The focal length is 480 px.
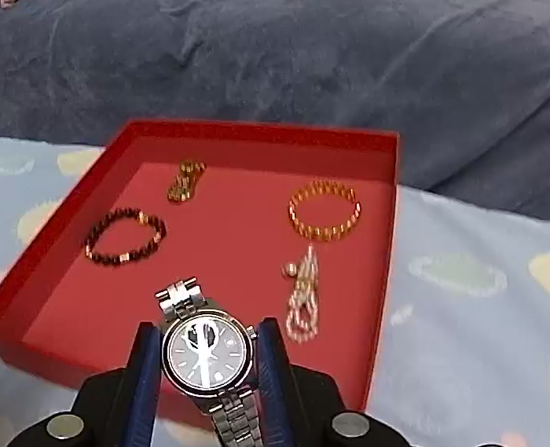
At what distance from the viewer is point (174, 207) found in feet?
1.314

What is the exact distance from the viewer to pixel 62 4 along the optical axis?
0.906 metres

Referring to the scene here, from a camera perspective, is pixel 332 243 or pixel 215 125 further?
pixel 215 125

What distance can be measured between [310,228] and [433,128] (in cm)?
47.4

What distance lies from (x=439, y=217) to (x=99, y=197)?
0.911 feet

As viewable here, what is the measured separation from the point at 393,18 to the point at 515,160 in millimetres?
302

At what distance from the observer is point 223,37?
0.797m

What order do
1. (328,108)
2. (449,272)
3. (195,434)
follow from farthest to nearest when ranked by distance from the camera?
1. (328,108)
2. (449,272)
3. (195,434)

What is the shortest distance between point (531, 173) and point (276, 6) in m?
0.508

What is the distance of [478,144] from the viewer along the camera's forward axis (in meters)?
0.727

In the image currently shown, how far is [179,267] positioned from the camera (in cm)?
35.2

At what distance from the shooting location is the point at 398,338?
292 mm

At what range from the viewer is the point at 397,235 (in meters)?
0.356

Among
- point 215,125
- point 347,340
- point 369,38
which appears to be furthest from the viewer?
point 369,38

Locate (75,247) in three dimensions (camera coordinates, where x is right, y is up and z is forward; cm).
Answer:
(-15.7, -1.9, 35.9)

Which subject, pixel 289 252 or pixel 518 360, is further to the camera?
pixel 289 252

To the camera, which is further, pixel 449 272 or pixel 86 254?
pixel 86 254

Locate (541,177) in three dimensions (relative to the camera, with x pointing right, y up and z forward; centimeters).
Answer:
(44.3, 7.1, 70.9)

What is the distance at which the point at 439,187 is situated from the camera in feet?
2.547

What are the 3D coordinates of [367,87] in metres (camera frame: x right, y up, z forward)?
(0.154, 0.218, 0.756)

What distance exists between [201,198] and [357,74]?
1.495ft

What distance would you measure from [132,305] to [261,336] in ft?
0.776

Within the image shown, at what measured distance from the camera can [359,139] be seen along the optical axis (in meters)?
0.378
